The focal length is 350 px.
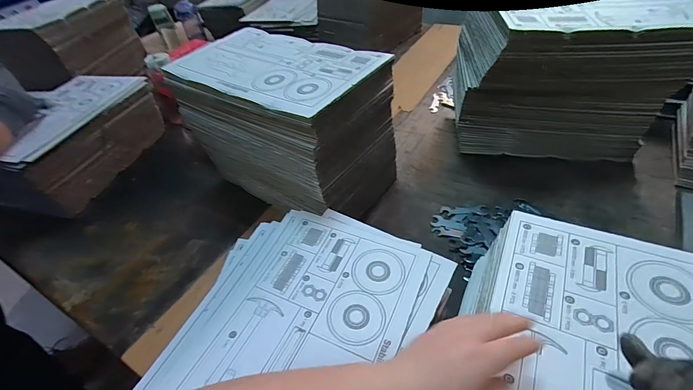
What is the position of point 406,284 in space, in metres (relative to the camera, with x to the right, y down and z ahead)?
(0.082, 0.124, 0.476)

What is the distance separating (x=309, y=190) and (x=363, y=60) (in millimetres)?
239

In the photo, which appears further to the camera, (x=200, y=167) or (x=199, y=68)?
(x=200, y=167)

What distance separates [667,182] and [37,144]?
134.7 cm

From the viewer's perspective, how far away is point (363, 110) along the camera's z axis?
584 millimetres

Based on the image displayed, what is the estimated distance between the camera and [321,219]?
0.58 meters

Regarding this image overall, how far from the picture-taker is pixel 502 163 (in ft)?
2.62

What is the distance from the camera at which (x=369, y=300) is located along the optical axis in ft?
1.52

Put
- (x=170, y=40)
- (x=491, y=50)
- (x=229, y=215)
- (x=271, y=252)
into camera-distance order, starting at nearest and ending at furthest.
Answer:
(x=271, y=252), (x=491, y=50), (x=229, y=215), (x=170, y=40)

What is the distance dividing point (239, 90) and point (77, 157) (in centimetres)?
55.2

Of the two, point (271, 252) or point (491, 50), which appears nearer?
point (271, 252)

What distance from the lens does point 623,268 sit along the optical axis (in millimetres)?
392

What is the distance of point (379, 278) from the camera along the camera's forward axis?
19.13 inches

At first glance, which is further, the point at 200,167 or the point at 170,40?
the point at 170,40

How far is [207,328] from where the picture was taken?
0.46m

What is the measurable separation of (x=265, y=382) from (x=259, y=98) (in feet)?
1.33

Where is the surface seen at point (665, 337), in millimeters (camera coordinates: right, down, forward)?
(312, 139, 338)

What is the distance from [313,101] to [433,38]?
1113 mm

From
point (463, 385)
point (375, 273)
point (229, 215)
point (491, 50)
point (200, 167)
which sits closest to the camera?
point (463, 385)

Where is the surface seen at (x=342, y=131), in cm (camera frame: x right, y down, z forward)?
(-0.6, -10.2, 55.5)

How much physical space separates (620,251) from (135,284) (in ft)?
2.61

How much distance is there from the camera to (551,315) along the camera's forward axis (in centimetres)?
36.4

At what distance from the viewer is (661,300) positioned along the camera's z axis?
362mm
